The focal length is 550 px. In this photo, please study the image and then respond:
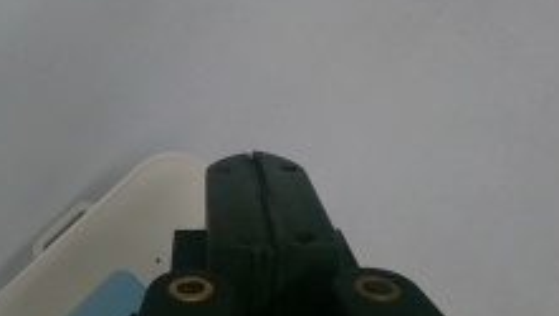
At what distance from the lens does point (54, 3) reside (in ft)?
0.551

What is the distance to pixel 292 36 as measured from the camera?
0.598ft

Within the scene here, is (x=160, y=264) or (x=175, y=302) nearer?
(x=175, y=302)

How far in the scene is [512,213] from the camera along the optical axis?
7.07 inches

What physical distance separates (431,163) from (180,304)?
126mm

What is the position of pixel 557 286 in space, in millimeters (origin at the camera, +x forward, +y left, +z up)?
(176, -82, -38)

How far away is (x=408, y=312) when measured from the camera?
0.233 feet

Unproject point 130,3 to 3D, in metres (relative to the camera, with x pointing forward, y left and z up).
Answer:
(0.174, 0.049, 0.050)

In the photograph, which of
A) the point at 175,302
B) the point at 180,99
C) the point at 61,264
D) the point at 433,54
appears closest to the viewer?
the point at 175,302

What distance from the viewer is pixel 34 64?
161mm

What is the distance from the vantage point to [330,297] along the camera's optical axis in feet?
0.249

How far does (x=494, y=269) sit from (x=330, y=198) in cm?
5.3

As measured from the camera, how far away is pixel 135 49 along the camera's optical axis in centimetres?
16.9

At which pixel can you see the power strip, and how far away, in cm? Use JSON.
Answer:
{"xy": [94, 266], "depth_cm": 11.9}

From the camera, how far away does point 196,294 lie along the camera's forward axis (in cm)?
7.1

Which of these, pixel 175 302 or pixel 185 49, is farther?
pixel 185 49

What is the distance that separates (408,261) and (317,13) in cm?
8.5

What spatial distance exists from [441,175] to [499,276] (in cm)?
3.4
